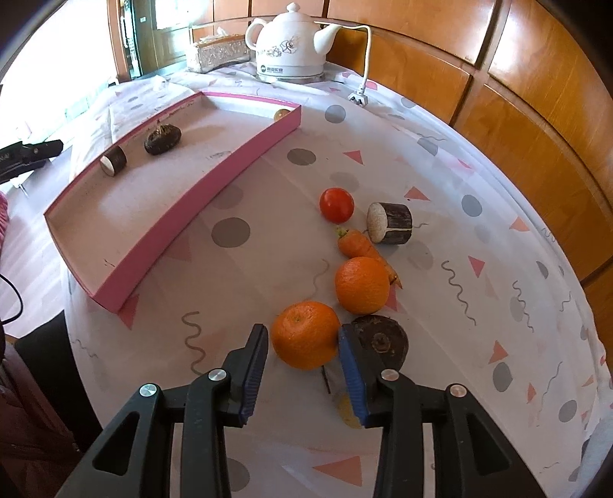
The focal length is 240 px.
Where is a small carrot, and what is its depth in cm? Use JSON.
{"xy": [354, 244], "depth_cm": 17.0}
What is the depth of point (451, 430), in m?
0.047
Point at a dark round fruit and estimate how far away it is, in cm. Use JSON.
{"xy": [164, 137], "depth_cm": 21.0}
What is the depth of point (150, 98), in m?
0.356
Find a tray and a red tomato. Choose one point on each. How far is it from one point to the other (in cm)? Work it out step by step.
Tray: at (111, 227), depth ~ 16.9 cm
Red tomato: at (337, 204), depth ~ 18.3 cm
Difference across the image ~ 21.0 cm
Depth difference = 18.3 - 16.9 = 1.4 cm
Straight-line distance = sqrt(difference across the image**2 + depth difference**2) = sqrt(21.0**2 + 1.4**2) = 21.0 cm
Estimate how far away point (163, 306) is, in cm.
14.5
